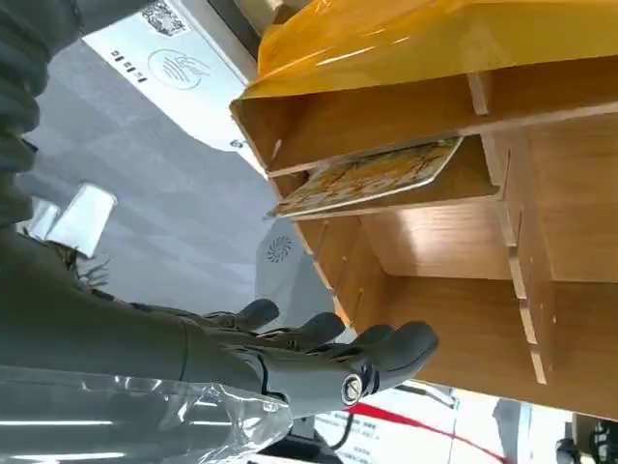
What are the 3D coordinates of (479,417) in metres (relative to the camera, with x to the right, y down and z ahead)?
(2.140, 2.327, 5.188)

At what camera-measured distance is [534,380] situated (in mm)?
213

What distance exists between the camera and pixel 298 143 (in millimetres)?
182

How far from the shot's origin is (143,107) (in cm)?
162.4

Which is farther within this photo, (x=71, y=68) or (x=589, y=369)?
(x=71, y=68)

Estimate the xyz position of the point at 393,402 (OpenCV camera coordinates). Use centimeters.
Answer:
(96.4, 195.0, 473.9)

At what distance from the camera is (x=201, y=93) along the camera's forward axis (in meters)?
0.239

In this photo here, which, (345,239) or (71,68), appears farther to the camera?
(71,68)

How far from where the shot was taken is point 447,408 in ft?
16.912

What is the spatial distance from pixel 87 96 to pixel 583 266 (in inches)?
72.78

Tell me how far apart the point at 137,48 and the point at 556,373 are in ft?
0.905

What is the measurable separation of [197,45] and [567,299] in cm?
23.6

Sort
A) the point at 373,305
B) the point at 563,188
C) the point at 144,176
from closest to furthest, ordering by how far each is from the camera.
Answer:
the point at 563,188 < the point at 373,305 < the point at 144,176

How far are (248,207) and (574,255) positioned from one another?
207.7 centimetres

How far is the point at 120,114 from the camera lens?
1.717 m

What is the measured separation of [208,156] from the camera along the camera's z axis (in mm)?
1840

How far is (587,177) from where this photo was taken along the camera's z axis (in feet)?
0.590

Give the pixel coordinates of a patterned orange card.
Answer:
[365, 178]
